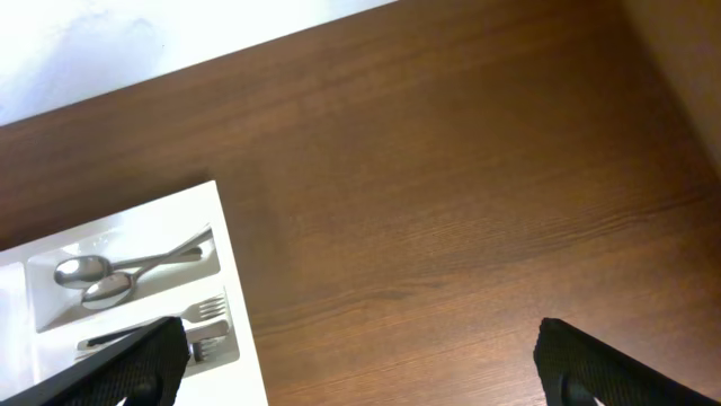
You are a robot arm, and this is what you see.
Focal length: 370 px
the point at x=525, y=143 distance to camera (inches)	19
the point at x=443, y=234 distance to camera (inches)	18
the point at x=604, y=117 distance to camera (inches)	19
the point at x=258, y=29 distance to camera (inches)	21
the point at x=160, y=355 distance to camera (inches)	3
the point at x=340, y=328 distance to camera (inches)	18
